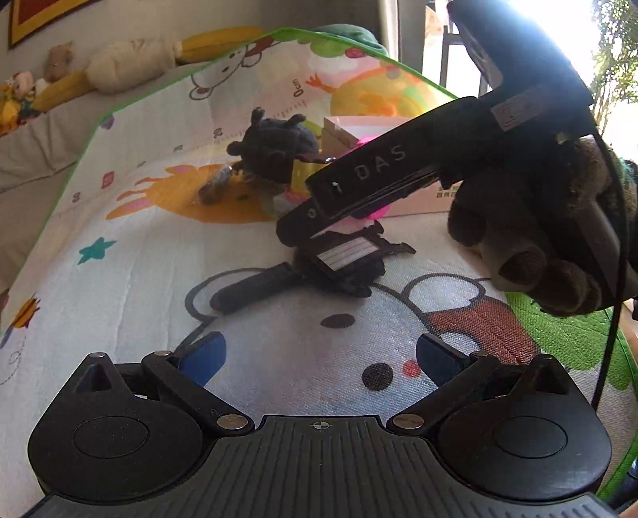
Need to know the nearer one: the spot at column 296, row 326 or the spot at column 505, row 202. The spot at column 505, row 202
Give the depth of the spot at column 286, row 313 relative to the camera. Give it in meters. About 0.199 metres
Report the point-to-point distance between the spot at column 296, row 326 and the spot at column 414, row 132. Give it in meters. About 0.137 metres
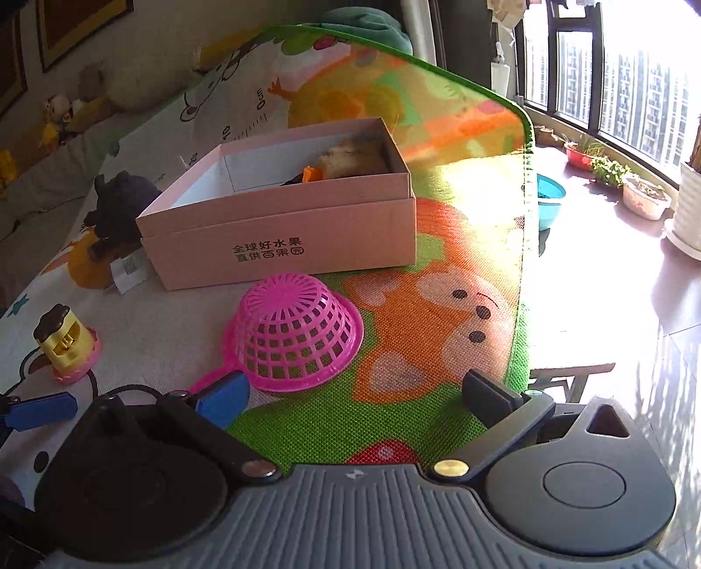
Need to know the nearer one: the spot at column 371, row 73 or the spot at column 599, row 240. The spot at column 371, row 73
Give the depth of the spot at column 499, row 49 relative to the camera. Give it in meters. About 2.318 metres
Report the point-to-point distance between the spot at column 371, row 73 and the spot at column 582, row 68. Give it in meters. About 2.714 metres
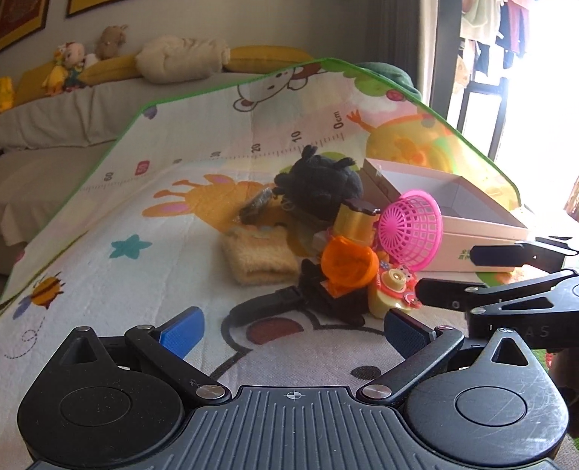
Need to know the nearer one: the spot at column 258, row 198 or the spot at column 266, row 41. The spot at column 258, row 198
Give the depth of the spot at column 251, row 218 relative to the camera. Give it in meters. About 0.333 metres
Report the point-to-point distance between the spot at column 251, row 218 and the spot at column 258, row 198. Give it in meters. About 0.033 metres
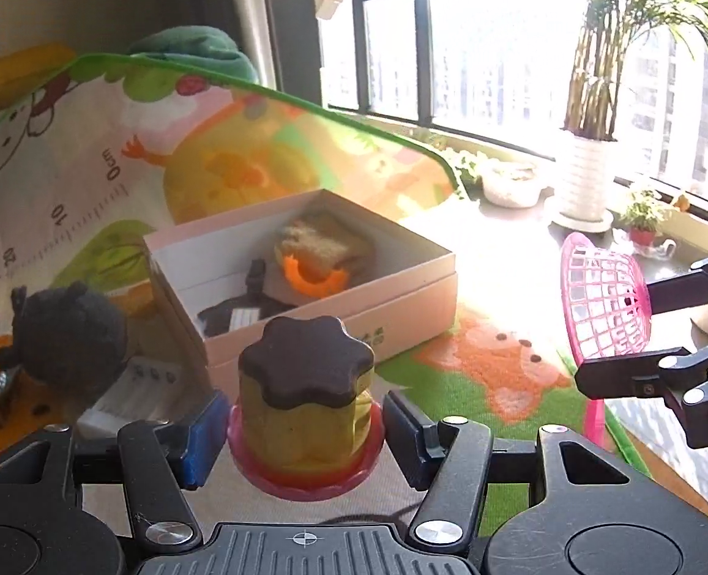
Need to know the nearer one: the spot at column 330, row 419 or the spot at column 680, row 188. The spot at column 330, row 419
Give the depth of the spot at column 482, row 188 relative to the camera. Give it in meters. About 2.255 metres
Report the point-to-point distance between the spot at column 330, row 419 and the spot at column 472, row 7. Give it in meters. About 2.852 metres
